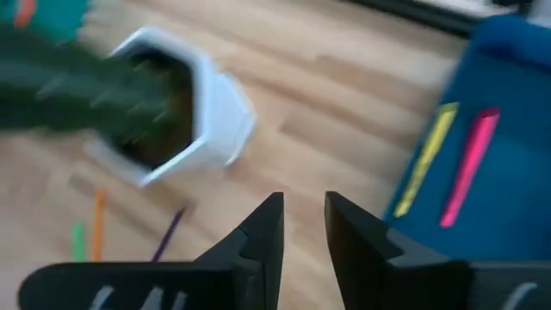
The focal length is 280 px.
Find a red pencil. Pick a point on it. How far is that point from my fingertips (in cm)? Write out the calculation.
Where the fingertips would meet: at (307, 202), depth ≈ 10.9 cm
Red pencil: at (488, 117), depth ≈ 29.9 cm
Ahead = object depth - fingertip depth = 29.9 - 10.9 = 19.0 cm
Right of the fingertips ≈ 21.5 cm
Down from the fingertips ≈ -5.9 cm
Straight-line distance = sqrt(ahead^2 + right^2 + down^2) = sqrt(19.0^2 + 21.5^2 + (-5.9)^2) = 29.3 cm
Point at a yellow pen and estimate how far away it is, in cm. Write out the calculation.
Pixel: (448, 108)
Edge pixels: (400, 216), (450, 103)
Size in the image = sqrt((450 - 400)^2 + (216 - 103)^2) = 124 px
Actual size ≈ 14.1 cm
Distance = focal length * actual size / size in the image = 280 * 14.1 / 124 = 31.8 cm
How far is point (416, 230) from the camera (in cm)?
32.1
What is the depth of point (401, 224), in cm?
32.5
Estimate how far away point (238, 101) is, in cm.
32.4
